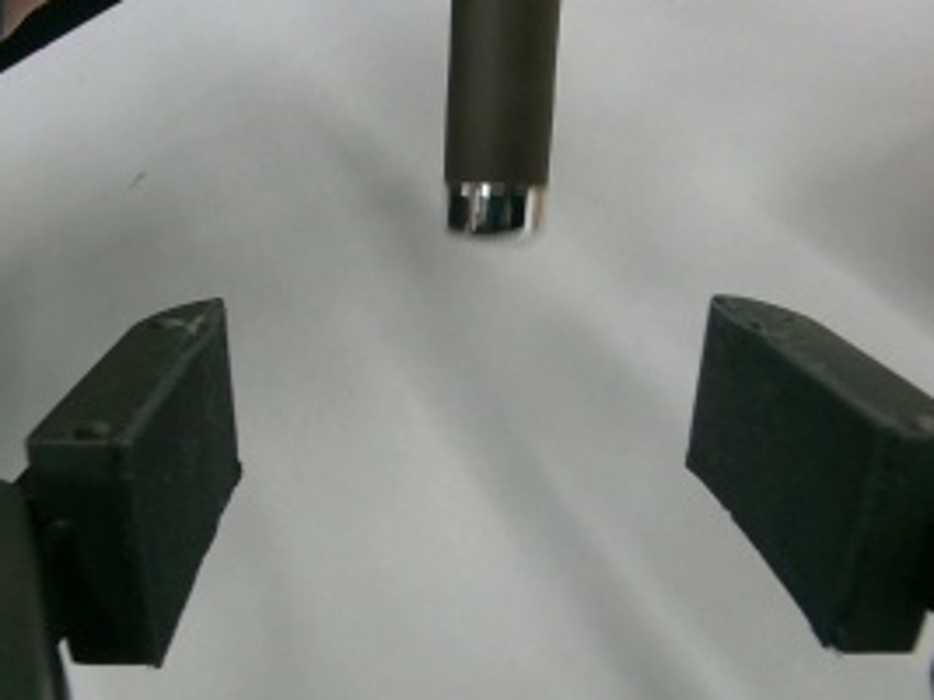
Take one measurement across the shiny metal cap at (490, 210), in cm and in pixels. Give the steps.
Real span ≈ 1.5 cm
Edge pixels: (449, 210), (540, 210)
Span in the image = 540 - 449 = 91 px
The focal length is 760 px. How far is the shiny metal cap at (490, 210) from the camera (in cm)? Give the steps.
Distance from the camera = focal length × real span / span in the image = 760 × 1.5 / 91 = 12.5 cm
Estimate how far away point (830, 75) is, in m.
0.226
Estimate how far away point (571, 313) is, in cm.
20.8
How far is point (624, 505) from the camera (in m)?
0.174
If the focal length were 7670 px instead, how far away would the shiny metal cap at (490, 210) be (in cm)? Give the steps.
Distance from the camera = focal length × real span / span in the image = 7670 × 1.5 / 91 = 126.4 cm
